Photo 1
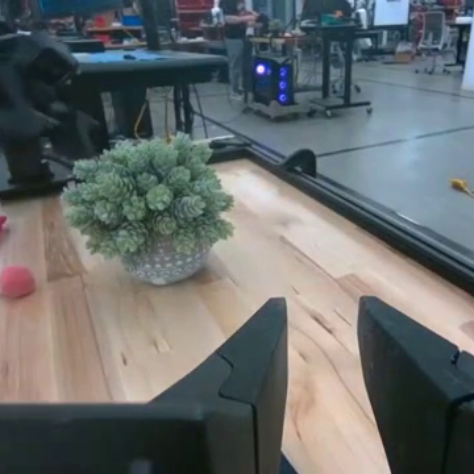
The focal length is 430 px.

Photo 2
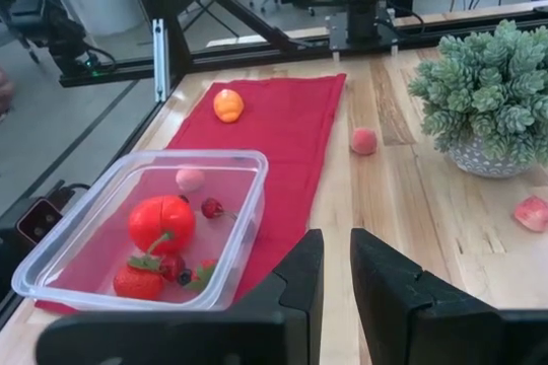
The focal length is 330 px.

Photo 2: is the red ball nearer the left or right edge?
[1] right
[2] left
[1] right
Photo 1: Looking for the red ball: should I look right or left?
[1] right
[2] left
[2] left
